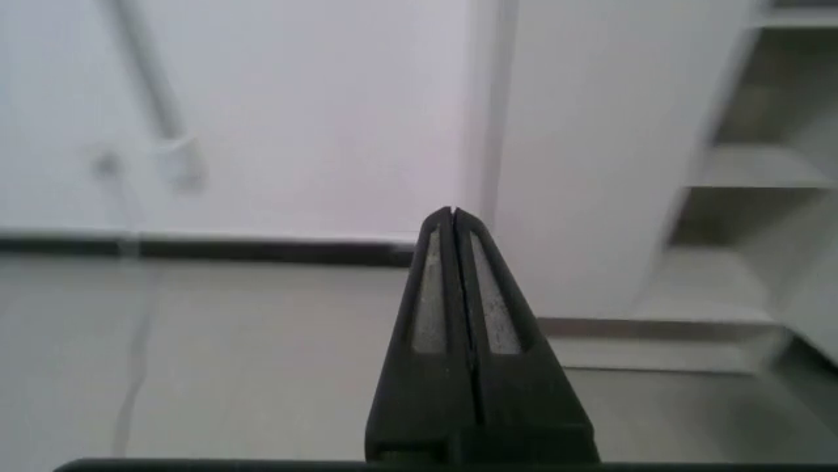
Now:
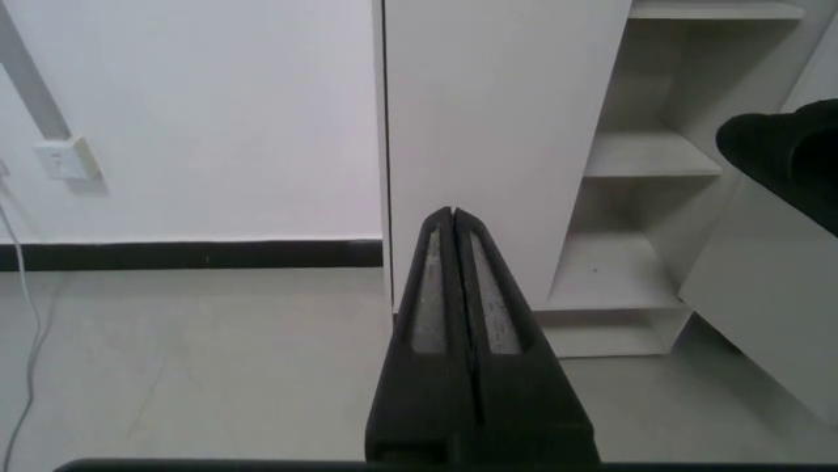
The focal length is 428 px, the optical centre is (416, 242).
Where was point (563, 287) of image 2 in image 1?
[651, 298]
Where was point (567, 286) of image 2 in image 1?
[655, 297]
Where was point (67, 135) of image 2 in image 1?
[180, 135]
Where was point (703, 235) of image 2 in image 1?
[809, 251]
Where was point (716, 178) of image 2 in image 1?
[827, 192]
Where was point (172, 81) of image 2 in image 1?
[280, 88]
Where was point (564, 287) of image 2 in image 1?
[652, 298]
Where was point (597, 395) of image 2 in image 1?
[683, 409]
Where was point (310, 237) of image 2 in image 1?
[393, 238]
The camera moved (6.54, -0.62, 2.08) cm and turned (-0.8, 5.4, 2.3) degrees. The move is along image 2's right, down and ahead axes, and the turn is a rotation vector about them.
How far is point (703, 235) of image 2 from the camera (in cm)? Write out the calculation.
In image 1: (809, 251)
Lens distortion: too large to triangulate
Estimated depth: about 51.9 cm
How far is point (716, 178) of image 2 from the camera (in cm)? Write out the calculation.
In image 1: (827, 192)
Lens distortion: too large to triangulate
Estimated depth: about 49.6 cm
